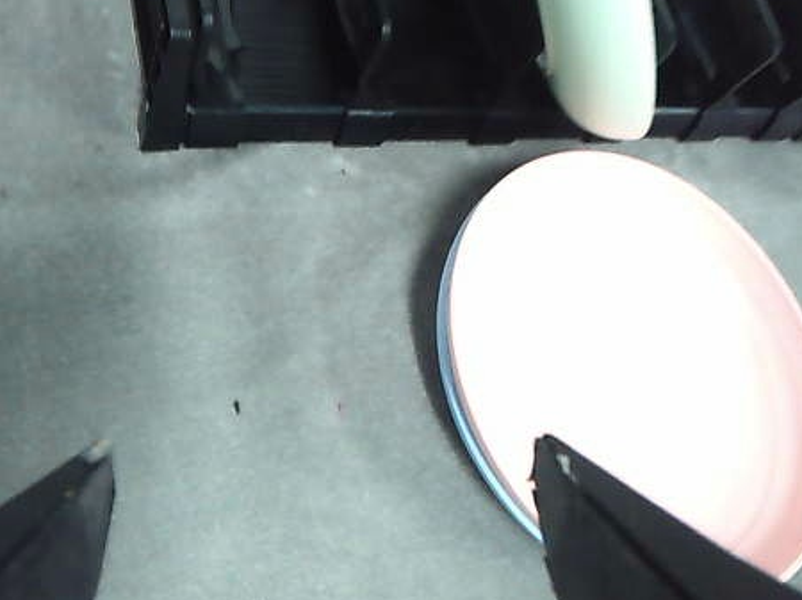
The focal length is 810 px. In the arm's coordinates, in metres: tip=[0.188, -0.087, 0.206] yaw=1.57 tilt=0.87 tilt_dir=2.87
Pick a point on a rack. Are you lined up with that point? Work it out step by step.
Rack: pixel (321, 27)
Spot straight below the gripper: (164, 591)
Gap right in the image ≈ 0.049 m
Gap up in the image ≈ 0.251 m
Image right, in the arm's axes = (cos(yaw), sin(yaw)) = (cos(1.57), sin(1.57)) = (0.001, 1.000)
Image up, in the arm's axes = (-sin(yaw), cos(yaw)) = (-1.000, 0.001)
Move = gap right × image right + gap up × image up = 0.049 × (0.001, 1.000) + 0.251 × (-1.000, 0.001) = (-0.251, 0.049) m
Goal = tip + move = (0.188, -0.087) + (-0.251, 0.049) = (-0.063, -0.038) m
Length of the move = √((-0.251)² + 0.049²) = 0.256 m
Lined up (within 0.02 m)? 0.256 ≥ 0.02, so no
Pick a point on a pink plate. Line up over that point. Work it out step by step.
Pink plate: pixel (619, 321)
Spot straight below the gripper: (164, 591)
Gap right in the image ≈ 0.207 m
Gap up in the image ≈ 0.128 m
Image right, in the arm's axes = (cos(yaw), sin(yaw)) = (cos(1.57), sin(1.57)) = (0.001, 1.000)
Image up, in the arm's axes = (-sin(yaw), cos(yaw)) = (-1.000, 0.001)
Move = gap right × image right + gap up × image up = 0.207 × (0.001, 1.000) + 0.128 × (-1.000, 0.001) = (-0.128, 0.207) m
Goal = tip + move = (0.188, -0.087) + (-0.128, 0.207) = (0.060, 0.120) m
Length of the move = √((-0.128)² + 0.207²) = 0.243 m
Lined up to begin with (within 0.02 m)? 0.243 ≥ 0.02, so no
